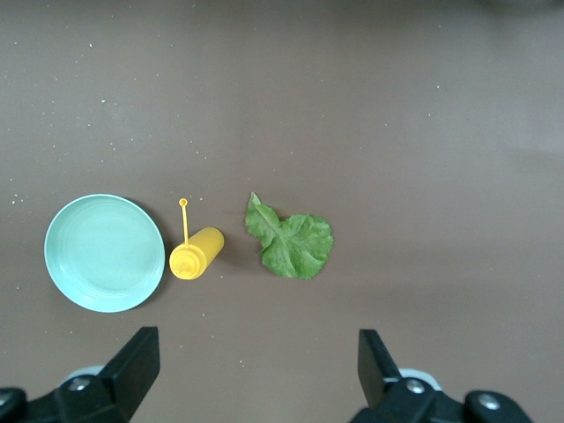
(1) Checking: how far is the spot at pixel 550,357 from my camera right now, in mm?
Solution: 600 mm
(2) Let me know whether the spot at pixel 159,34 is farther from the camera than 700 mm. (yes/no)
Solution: no
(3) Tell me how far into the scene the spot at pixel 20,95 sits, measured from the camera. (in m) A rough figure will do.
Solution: 0.55 m
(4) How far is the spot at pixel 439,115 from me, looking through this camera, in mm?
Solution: 553 mm
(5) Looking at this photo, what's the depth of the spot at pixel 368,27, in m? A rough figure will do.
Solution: 0.54 m
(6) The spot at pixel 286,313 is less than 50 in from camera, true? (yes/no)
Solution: yes
